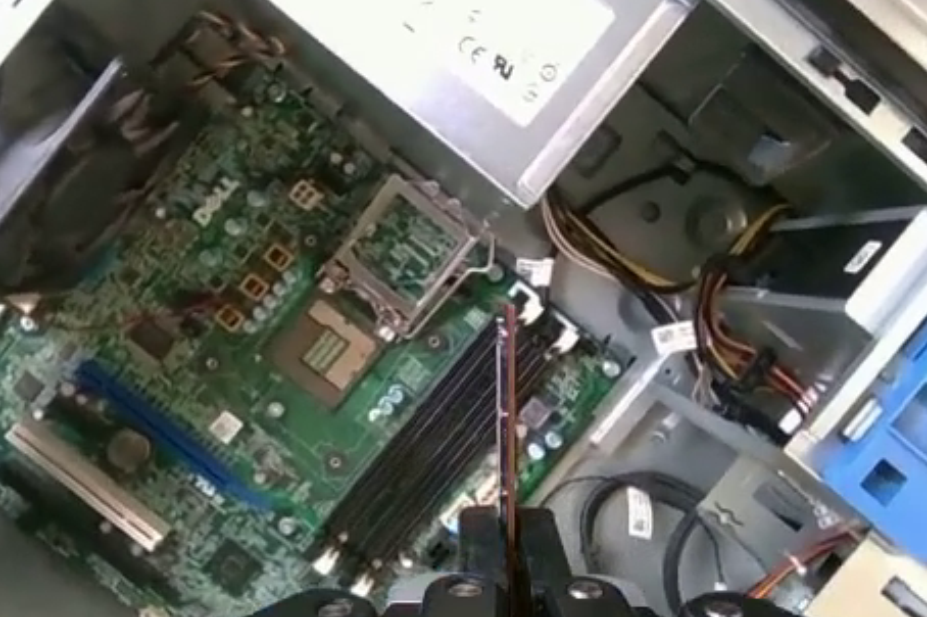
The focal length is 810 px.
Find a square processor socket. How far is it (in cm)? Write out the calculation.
Location: (323, 350)
Endpoints: (291, 323), (360, 377)
Size in the image = sqrt((360 - 291)**2 + (377 - 323)**2) = 88 px
Real size ~ 4.2 cm
Distance = focal length * real size / size in the image = 810 * 4.2 / 88 = 38.7 cm
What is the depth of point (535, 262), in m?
0.390
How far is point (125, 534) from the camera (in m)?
0.380
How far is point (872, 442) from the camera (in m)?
0.234
